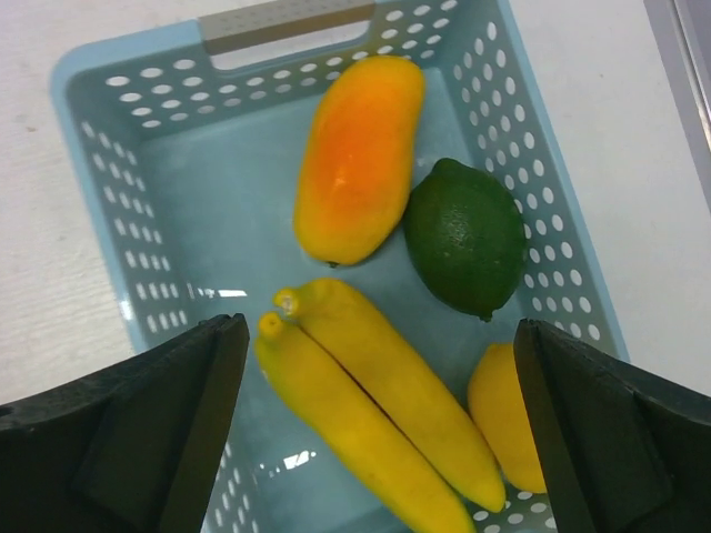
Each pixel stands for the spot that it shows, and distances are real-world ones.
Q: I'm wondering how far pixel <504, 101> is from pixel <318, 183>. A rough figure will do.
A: 11 centimetres.
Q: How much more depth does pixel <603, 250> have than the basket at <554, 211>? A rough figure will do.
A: 8 centimetres.
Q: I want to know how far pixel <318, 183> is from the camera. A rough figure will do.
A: 25 centimetres.
